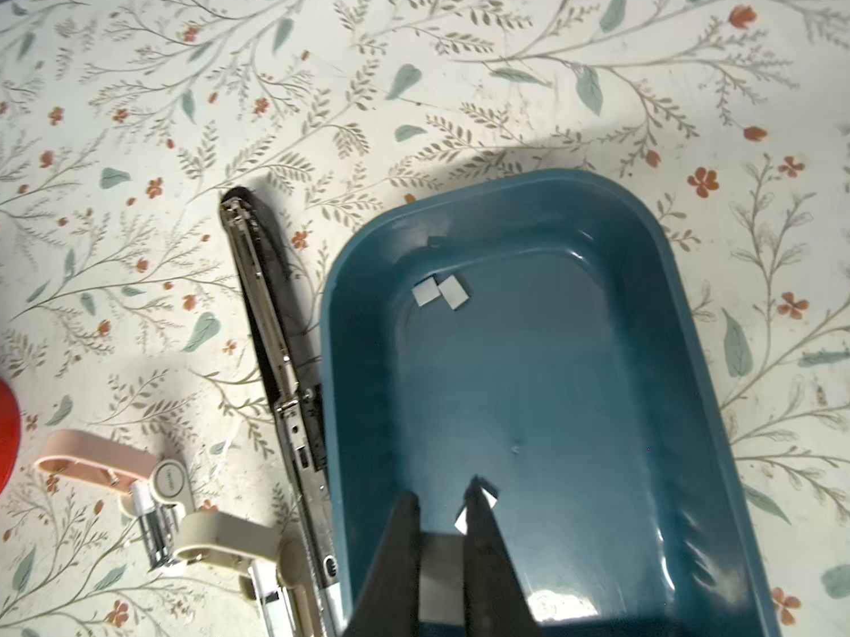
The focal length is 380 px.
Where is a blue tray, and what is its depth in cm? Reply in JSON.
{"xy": [546, 391], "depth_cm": 22.0}
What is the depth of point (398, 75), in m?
0.281
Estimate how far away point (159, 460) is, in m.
0.268
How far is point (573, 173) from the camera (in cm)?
17.4
